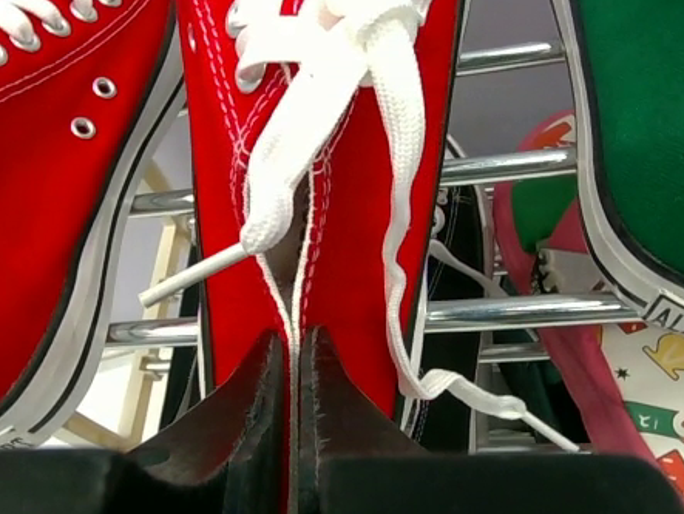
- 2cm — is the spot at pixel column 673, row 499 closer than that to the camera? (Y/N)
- N
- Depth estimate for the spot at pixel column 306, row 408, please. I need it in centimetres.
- I'd estimate 9cm.
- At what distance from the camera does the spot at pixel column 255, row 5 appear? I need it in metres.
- I'd estimate 0.14m.
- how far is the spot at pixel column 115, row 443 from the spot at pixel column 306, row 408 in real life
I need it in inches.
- Estimated: 11in.
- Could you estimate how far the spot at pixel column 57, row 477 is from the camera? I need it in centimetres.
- It's 3cm away.
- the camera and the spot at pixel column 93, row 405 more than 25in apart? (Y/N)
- N
